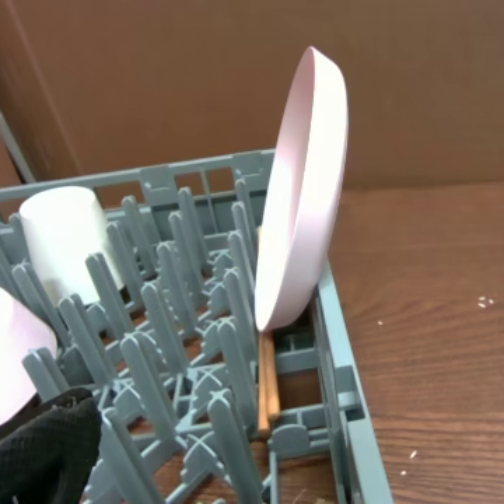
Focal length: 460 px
Prompt: Along the line the hand is pointing, how far ahead of the fingertips does the small white cup seen at (60,214) lie (inches)?
Response: 10.3

Prompt: Horizontal alignment with the small white cup seen at (60,214) requires moving which way, left or right?
Response: left

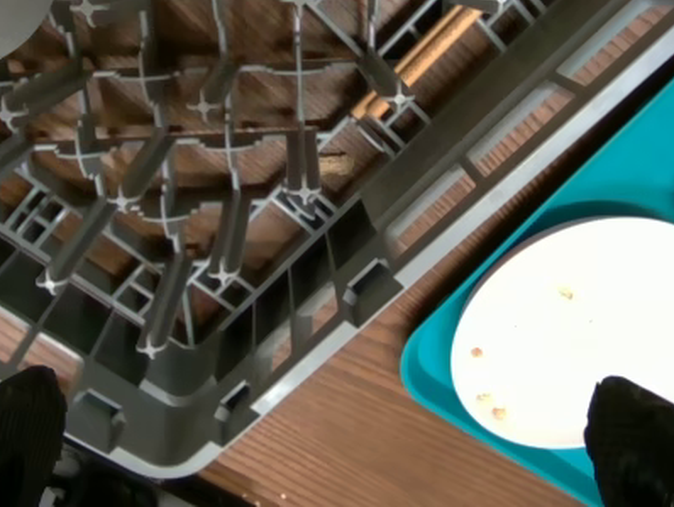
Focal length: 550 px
Prompt: Along the line the hand is pointing, how far ahead of the fingertips does the plate seen at (603,304) lie (inches)?
Response: 9.0

Prompt: Horizontal alignment with the plate seen at (603,304) requires moving which way, left or right?
Response: right

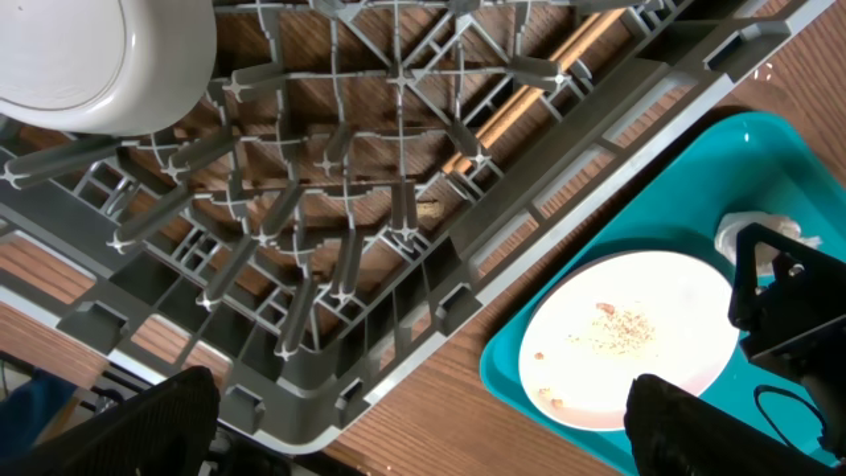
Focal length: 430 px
Prompt: Along the line the hand is pointing, how far ahead of the fingertips does the plate seen at (629,321) lie (inches)?
Response: 9.0

Prompt: Horizontal alignment with the plate seen at (629,321) requires moving which way, left or right?
Response: right

